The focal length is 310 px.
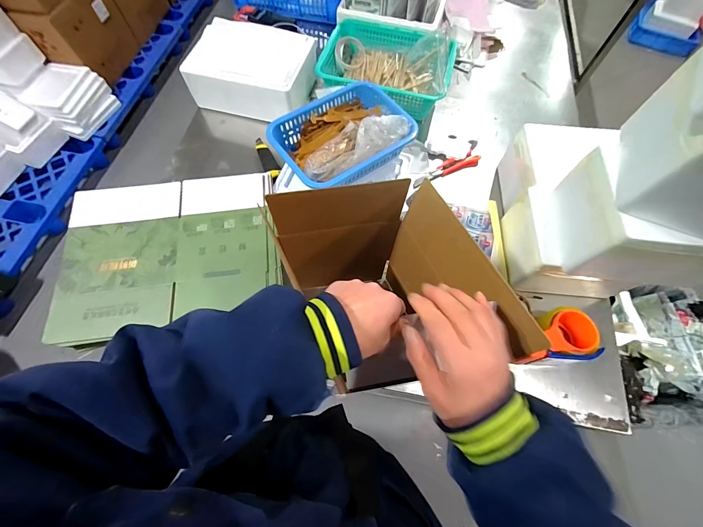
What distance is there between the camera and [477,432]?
251 mm

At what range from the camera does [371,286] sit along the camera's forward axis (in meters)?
0.303

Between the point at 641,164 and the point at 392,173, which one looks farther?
the point at 392,173

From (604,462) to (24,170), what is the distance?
8.849 feet

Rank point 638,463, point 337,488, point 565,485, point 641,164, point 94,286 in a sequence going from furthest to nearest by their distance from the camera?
point 638,463 → point 94,286 → point 641,164 → point 337,488 → point 565,485

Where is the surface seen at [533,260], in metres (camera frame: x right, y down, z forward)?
(0.341, -0.005, 0.587)

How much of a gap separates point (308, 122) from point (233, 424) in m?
0.691

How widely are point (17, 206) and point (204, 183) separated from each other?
142.0 centimetres

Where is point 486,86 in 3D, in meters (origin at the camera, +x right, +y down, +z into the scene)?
(0.403, -0.531, 0.936)

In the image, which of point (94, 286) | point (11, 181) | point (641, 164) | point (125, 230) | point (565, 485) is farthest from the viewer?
point (11, 181)

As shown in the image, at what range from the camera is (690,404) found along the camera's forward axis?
0.776m

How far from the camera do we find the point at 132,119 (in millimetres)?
1847

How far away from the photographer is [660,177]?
0.378m

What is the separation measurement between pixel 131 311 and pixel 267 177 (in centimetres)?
39.0

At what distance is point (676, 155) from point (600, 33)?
2.429 meters

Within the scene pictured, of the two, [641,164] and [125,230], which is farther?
[125,230]

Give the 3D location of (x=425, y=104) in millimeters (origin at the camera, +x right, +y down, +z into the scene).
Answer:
(192, -411, 809)

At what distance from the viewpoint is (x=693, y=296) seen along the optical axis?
33.38 inches

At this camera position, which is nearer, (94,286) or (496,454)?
(496,454)

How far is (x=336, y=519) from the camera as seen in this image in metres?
0.210

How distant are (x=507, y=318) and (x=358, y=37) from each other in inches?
35.84

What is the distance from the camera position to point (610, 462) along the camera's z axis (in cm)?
106.4

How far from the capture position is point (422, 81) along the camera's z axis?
33.76 inches
